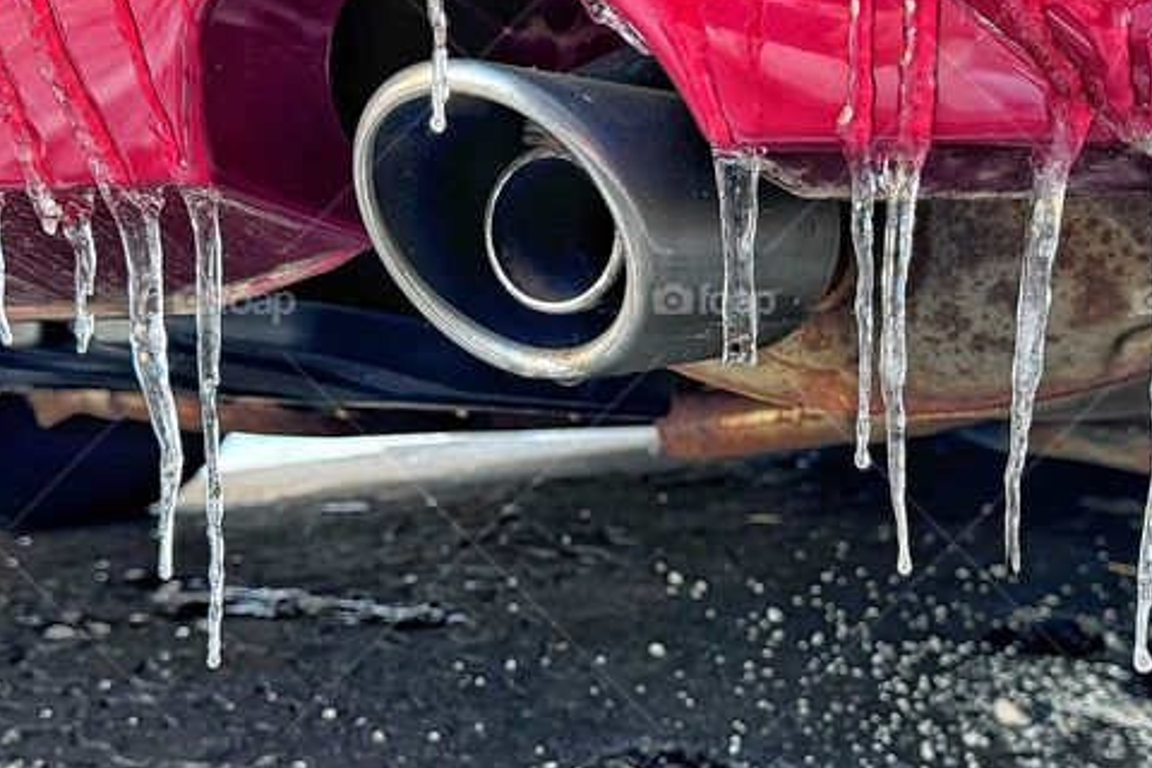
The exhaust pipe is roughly 7.9 cm across.
